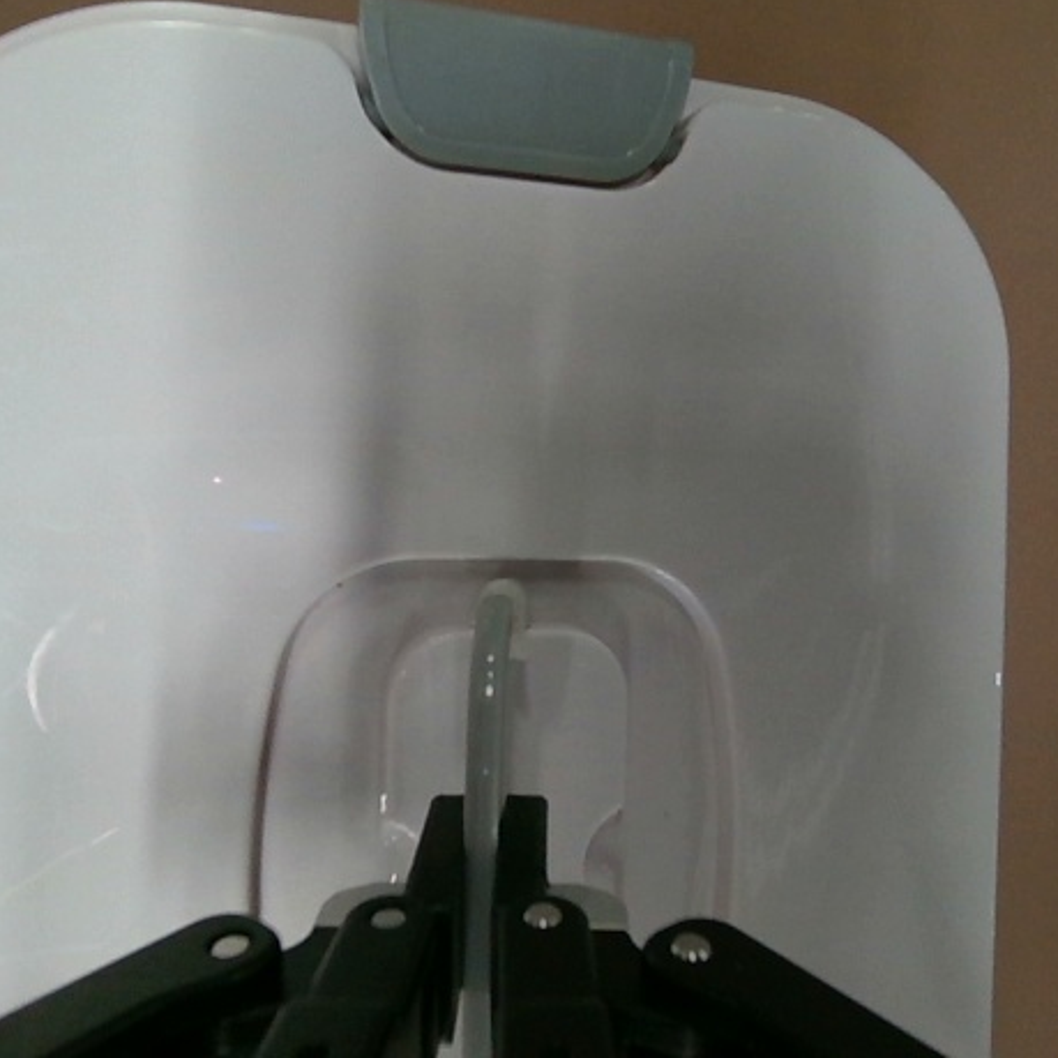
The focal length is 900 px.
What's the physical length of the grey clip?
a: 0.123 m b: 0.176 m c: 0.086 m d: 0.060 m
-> d
